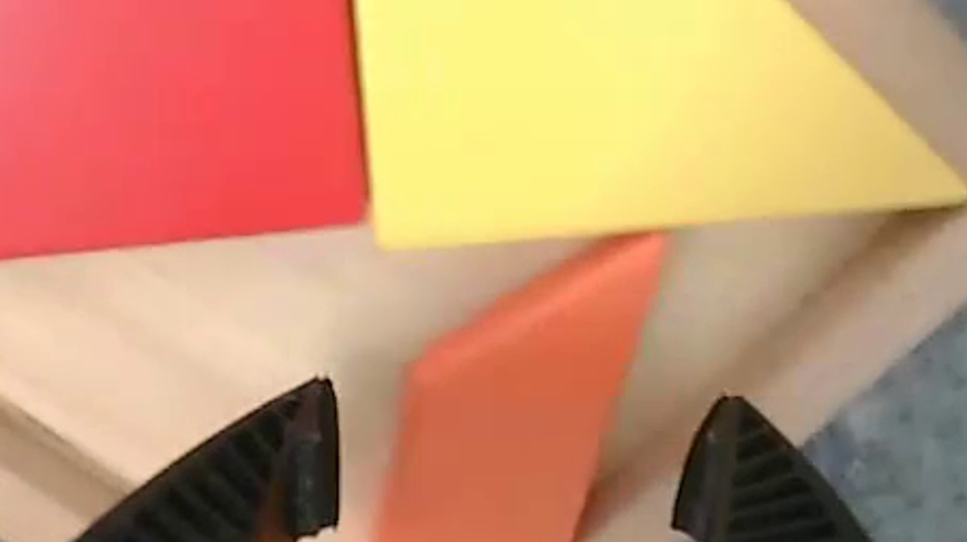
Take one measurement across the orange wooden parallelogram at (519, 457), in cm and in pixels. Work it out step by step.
Actual size ≈ 2.7 cm
Endpoints: (400, 417), (593, 482)
Size in pixels = √((593 - 400)² + (482 - 417)²) = 204 px
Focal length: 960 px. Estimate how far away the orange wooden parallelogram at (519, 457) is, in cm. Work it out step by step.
Depth = focal length · actual size / size in pixels = 960 · 2.7 / 204 = 12.7 cm
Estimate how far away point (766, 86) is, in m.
0.108
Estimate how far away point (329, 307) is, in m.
0.123
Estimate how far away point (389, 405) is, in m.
0.130
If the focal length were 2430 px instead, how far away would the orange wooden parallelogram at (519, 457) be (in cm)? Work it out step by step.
Depth = focal length · actual size / size in pixels = 2430 · 2.7 / 204 = 32.2 cm
